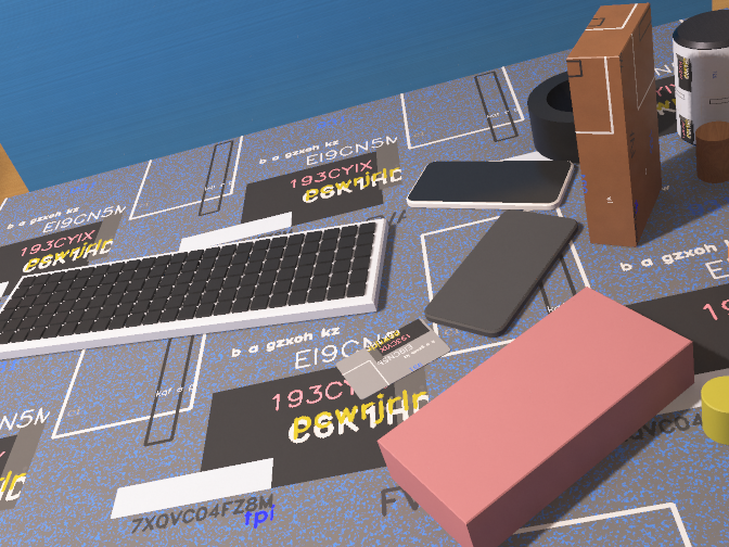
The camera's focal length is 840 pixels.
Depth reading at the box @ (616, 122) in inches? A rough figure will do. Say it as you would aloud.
twenty-six inches
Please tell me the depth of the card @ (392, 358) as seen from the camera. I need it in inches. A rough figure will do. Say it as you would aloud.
twenty-eight inches
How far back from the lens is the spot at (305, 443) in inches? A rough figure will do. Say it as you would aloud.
twenty-six inches
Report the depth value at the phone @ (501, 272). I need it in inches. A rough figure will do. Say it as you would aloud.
twenty-nine inches
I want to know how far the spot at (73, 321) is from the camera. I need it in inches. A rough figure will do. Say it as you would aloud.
thirty-three inches
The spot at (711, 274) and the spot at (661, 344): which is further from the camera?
the spot at (711, 274)
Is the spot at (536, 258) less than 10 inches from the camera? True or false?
false
